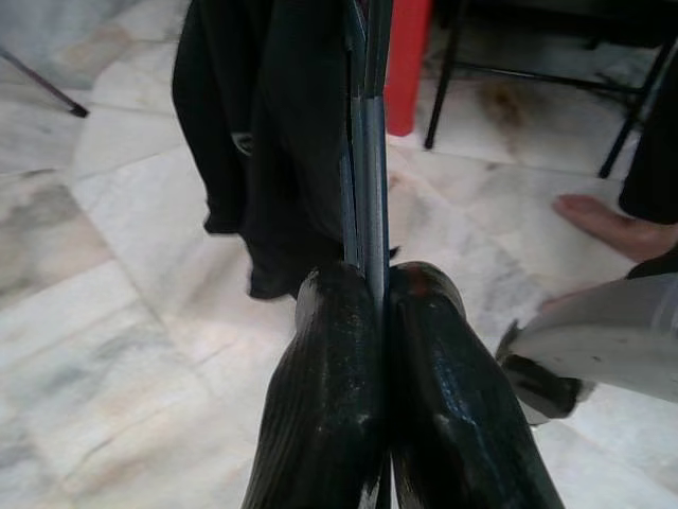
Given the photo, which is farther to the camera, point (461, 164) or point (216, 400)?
point (461, 164)

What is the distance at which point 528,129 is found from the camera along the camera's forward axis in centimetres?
105.4

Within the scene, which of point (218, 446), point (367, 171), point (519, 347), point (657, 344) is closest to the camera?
point (367, 171)

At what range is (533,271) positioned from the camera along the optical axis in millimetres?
889

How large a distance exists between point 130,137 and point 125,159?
0.059 m

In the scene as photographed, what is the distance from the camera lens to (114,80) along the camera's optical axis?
3.310 ft

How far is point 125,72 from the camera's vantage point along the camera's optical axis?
102.0 cm

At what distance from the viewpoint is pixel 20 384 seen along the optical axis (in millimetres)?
731

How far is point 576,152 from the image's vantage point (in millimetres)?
1026

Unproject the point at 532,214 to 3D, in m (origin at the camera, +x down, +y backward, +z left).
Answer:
(-0.086, -0.950, -0.420)

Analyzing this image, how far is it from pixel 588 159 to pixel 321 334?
1143mm

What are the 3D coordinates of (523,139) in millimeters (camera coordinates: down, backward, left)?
(-278, -1041, -439)

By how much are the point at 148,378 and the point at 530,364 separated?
0.633 metres

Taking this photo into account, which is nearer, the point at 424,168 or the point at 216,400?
the point at 216,400

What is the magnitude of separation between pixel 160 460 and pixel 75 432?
0.149m

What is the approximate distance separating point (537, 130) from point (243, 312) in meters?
0.824

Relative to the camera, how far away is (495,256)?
90.4cm

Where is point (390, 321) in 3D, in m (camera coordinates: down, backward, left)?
(0.012, -0.075, -0.008)

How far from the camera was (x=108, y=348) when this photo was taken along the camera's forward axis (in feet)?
2.509

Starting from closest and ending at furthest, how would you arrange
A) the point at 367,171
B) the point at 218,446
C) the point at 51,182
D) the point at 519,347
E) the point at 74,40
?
1. the point at 367,171
2. the point at 519,347
3. the point at 218,446
4. the point at 51,182
5. the point at 74,40

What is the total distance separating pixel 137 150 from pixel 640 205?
101.6 cm

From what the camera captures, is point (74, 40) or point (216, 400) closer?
point (216, 400)

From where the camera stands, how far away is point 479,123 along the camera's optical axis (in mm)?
1063
